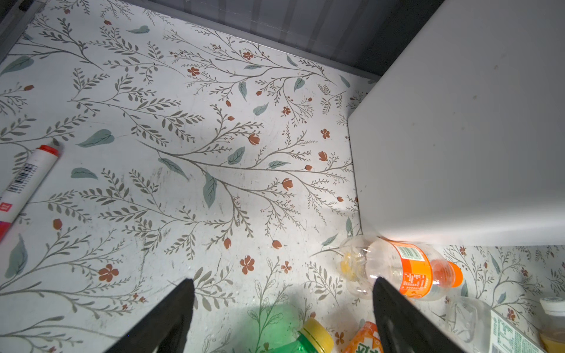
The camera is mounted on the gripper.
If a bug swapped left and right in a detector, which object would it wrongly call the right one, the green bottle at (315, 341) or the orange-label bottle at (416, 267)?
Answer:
the green bottle
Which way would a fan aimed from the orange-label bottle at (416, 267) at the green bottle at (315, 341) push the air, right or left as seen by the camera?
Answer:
left
